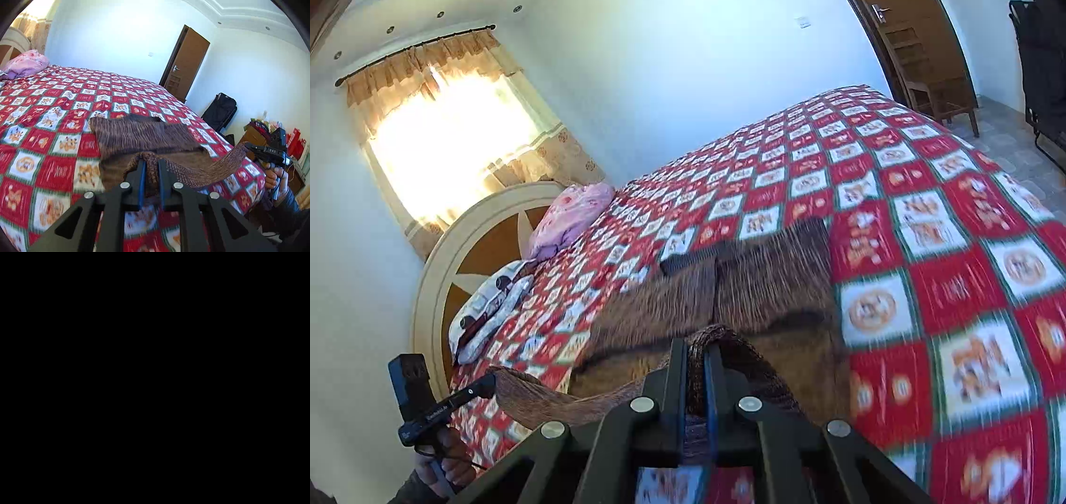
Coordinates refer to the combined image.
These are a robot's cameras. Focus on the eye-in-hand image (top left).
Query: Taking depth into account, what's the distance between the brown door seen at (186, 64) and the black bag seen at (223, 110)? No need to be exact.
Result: approx. 1.3 m
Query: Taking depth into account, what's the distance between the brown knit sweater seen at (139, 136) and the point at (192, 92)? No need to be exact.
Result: approx. 2.9 m
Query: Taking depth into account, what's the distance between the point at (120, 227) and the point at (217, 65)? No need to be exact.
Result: approx. 3.0 m
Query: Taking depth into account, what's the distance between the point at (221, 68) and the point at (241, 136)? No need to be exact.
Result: approx. 1.5 m
